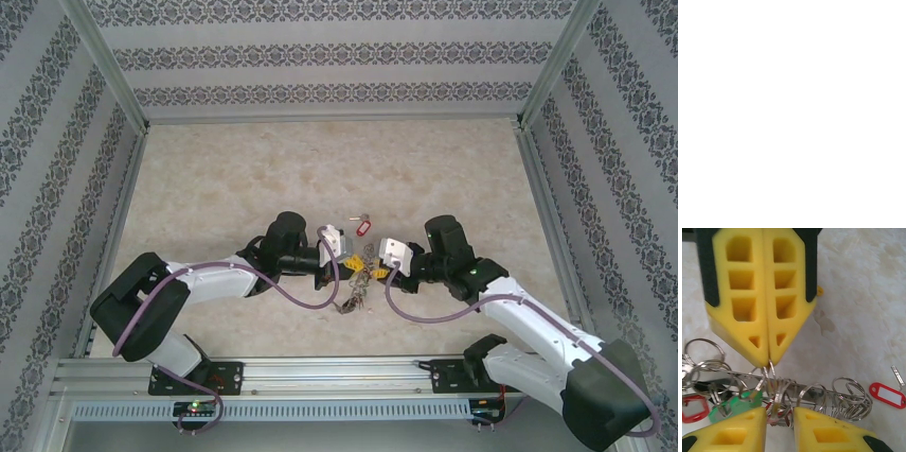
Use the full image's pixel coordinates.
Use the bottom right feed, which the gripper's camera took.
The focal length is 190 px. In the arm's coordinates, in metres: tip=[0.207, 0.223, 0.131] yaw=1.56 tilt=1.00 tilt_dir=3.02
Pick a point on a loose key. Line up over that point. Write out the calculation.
Loose key: at (887, 395)
Going straight down, the gripper lands at: (761, 438)
Gap right in the image ≈ 0.157 m
Gap up in the image ≈ 0.049 m
Image right, in the arm's axes = (cos(yaw), sin(yaw)) = (cos(1.56), sin(1.56)) = (0.011, 1.000)
Image up, in the arm's axes = (-sin(yaw), cos(yaw)) = (-1.000, 0.011)
Move = gap right × image right + gap up × image up = 0.157 × (0.011, 1.000) + 0.049 × (-1.000, 0.011) = (-0.047, 0.158) m
Target = tip + move = (0.207, 0.223) + (-0.047, 0.158) = (0.160, 0.381) m
Length of the move = √((-0.047)² + 0.158²) = 0.165 m
Lined up already (within 0.02 m)? 0.165 ≥ 0.02, so no
